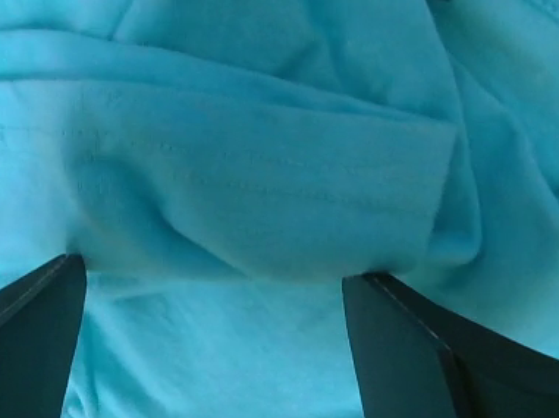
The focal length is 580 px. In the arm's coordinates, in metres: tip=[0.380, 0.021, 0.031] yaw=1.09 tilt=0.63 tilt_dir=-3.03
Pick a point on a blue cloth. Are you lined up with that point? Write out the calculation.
Blue cloth: pixel (178, 69)
Where the gripper would land, going straight down: (210, 274)
Gap right in the image: about -0.008 m
Gap up in the image: about 0.051 m
Image right, in the arm's axes = (cos(yaw), sin(yaw)) = (cos(1.09), sin(1.09)) = (0.462, 0.887)
Image up, in the arm's axes = (-sin(yaw), cos(yaw)) = (-0.887, 0.462)
Move = gap right * image right + gap up * image up = -0.008 * (0.462, 0.887) + 0.051 * (-0.887, 0.462) = (-0.049, 0.016) m
New position = tip + move = (0.380, 0.021) + (-0.049, 0.016) = (0.331, 0.037) m
Length of the move = sqrt((-0.049)^2 + 0.016^2) = 0.052 m
Lined up (within 0.02 m)? 0.052 >= 0.02, so no
